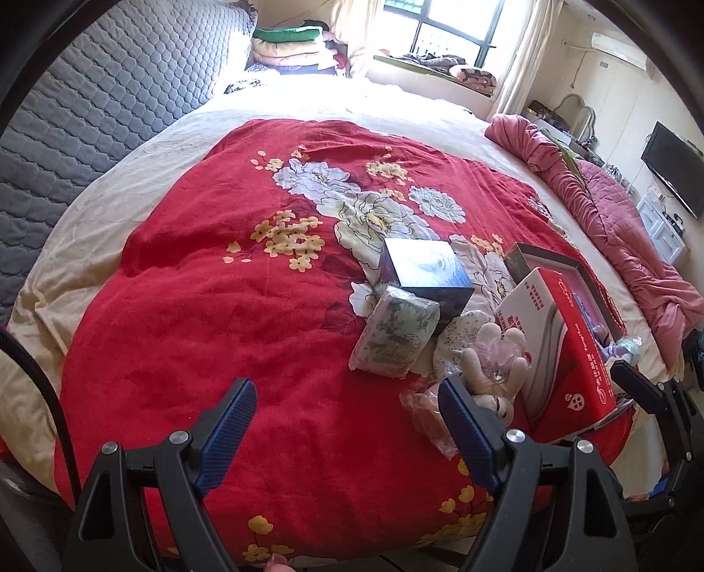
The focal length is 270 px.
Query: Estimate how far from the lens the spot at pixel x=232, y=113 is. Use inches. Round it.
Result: About 23 in.
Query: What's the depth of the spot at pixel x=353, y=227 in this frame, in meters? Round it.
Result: About 0.34 m.
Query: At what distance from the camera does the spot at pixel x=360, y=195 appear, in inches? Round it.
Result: About 16 in.
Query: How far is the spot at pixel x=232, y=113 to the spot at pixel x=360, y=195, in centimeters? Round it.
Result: About 55 cm.
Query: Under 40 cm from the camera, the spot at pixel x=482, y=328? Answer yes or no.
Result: Yes.
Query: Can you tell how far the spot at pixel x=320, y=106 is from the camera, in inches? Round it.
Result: About 28 in.
